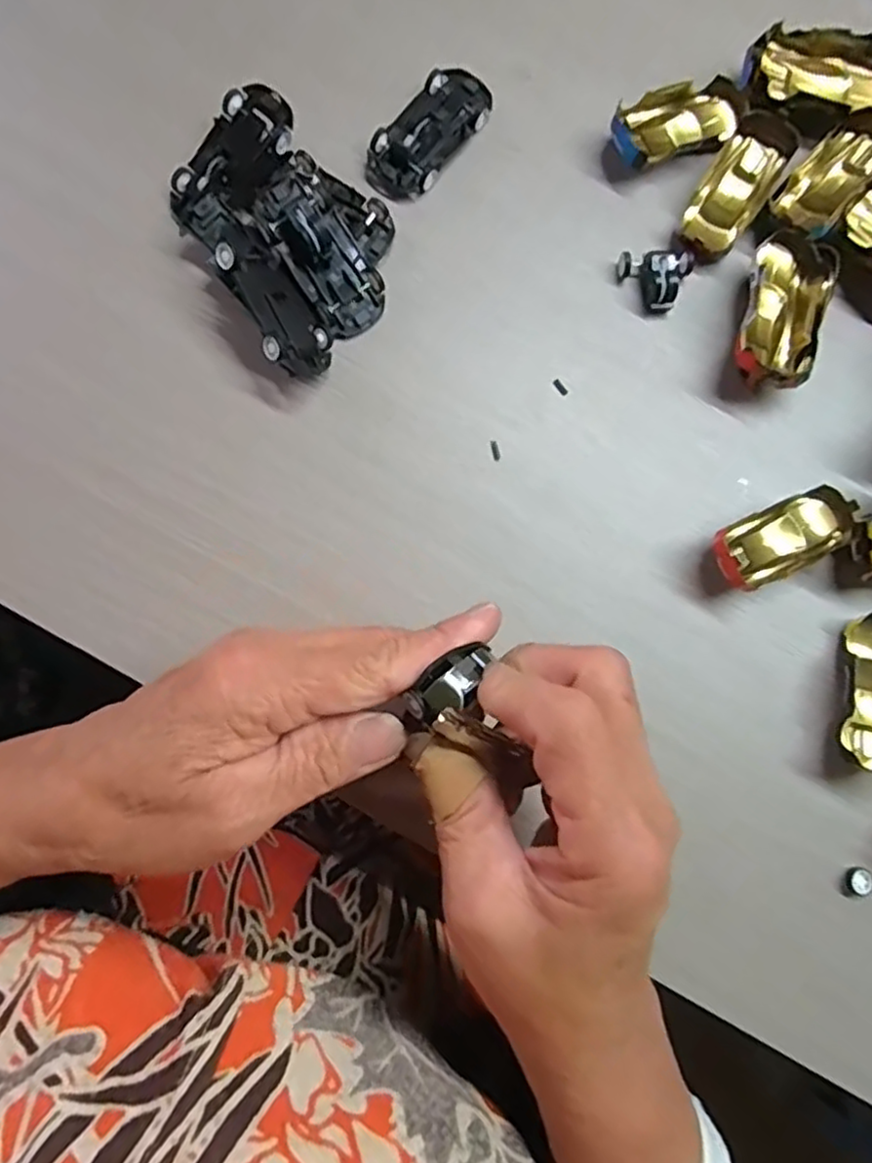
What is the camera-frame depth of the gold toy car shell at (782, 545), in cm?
28.5
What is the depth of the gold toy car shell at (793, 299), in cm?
29.5
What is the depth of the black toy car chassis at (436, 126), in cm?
30.2
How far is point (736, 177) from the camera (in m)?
0.291
